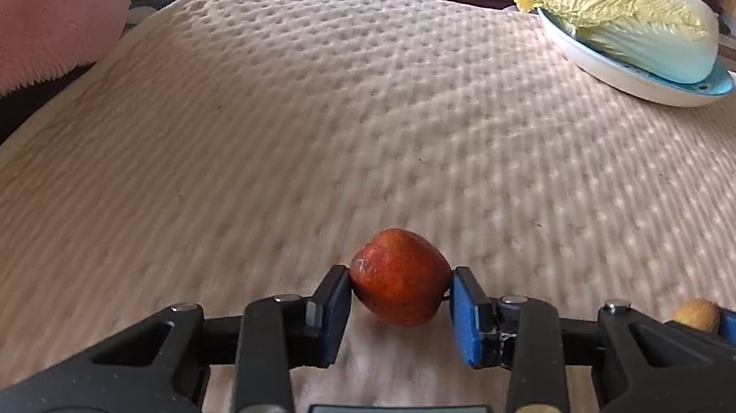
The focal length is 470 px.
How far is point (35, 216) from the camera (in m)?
0.175
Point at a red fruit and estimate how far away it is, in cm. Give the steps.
Position in the image: (400, 277)
Endpoints: (367, 243), (435, 311)
Span in pixels = √((435 − 367)² + (311 − 243)²) = 96 px
True span ≈ 3.0 cm
Depth = focal length × true span / span in pixels = 470 × 3.0 / 96 = 14.7 cm
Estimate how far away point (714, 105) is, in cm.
37.3
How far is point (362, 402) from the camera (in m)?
0.144
